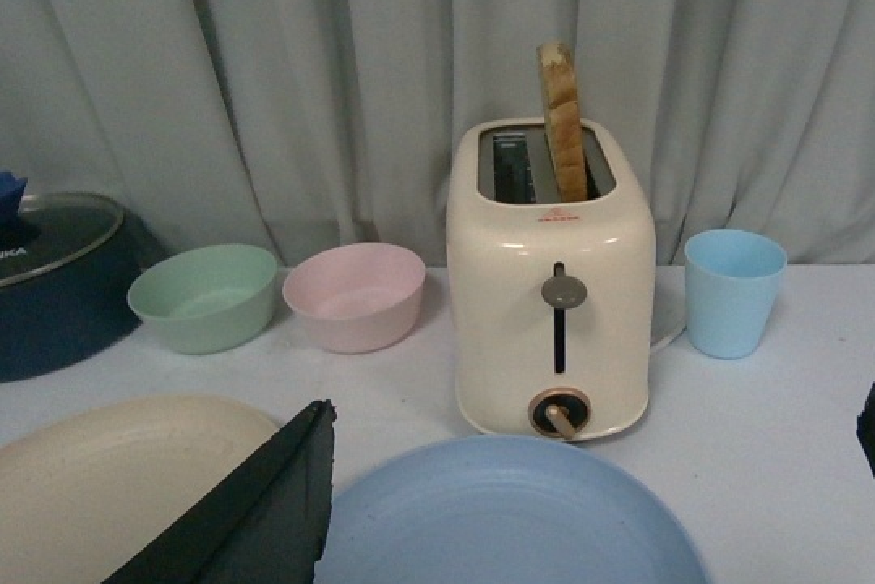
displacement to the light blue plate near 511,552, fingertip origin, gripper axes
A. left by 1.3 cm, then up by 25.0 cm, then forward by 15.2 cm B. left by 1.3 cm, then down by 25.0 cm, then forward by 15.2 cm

B

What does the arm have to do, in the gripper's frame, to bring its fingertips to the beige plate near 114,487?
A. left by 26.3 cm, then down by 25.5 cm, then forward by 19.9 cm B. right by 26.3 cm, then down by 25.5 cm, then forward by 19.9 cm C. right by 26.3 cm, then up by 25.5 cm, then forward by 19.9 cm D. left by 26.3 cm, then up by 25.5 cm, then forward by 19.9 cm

A

